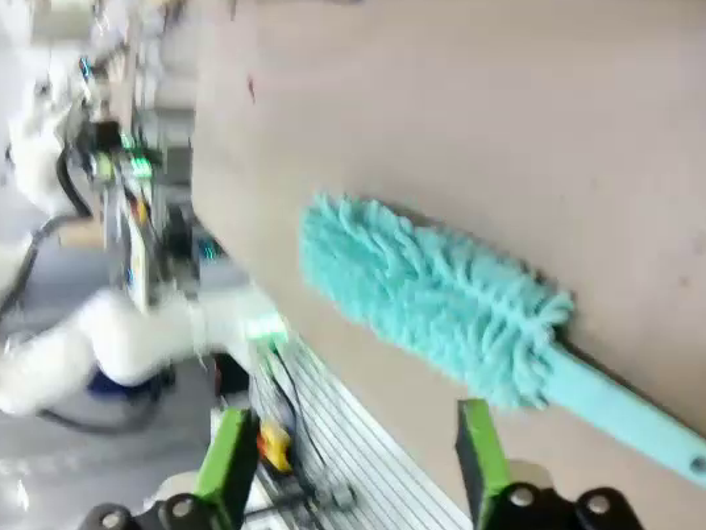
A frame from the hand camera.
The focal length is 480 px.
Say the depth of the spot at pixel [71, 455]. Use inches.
137.9 inches.

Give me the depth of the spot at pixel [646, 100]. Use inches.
9.1 inches.

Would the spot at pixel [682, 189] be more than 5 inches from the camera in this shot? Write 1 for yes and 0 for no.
1

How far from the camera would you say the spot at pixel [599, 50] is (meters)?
0.251 meters.

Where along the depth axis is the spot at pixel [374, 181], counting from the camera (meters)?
0.465 meters.

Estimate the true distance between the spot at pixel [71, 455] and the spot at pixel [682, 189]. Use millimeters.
4575 millimeters.

